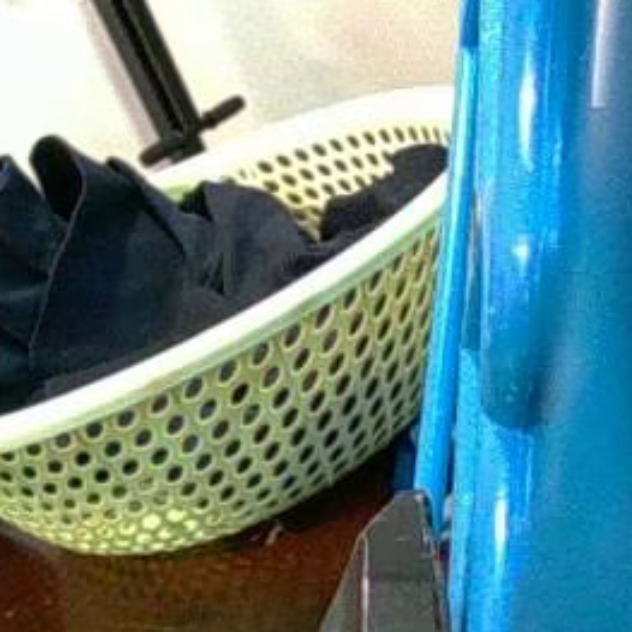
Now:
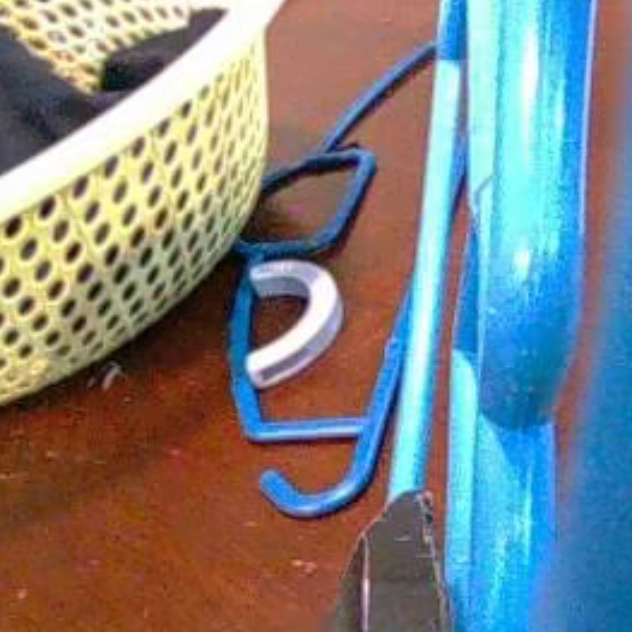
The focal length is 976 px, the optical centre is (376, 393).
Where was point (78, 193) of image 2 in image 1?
[289, 340]
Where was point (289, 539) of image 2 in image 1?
out of view
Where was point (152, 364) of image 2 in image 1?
[346, 515]
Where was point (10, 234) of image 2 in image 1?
[224, 377]
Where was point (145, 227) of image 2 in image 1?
[352, 375]
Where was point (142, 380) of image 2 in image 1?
[336, 530]
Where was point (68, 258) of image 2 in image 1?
[276, 402]
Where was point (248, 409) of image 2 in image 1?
hidden
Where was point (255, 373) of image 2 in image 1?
hidden
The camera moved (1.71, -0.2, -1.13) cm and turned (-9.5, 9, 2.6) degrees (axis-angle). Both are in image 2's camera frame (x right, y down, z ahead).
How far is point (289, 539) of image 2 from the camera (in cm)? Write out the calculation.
Same point in image 1: out of view, so can't triangulate
Depth ≈ 26.1 cm
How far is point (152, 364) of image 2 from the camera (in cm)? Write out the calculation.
Same point in image 1: (346, 515)
Lens distortion: small
Corrected for the turn = (346, 515) rotated by (9.5, -9, -2.6) degrees = (193, 358)
Shift in x = 193 - 152 = 41 px
Pixels from centre = 193 - 376 = -183 px
Depth = (focal length × move right - pixels from centre × move ahead) / shift = (976 × 1.71 - (-183) × (-1.13)) / 41 = (1668.96 - 206.79) / 41 = 1462.17 / 41 = 35.7 cm
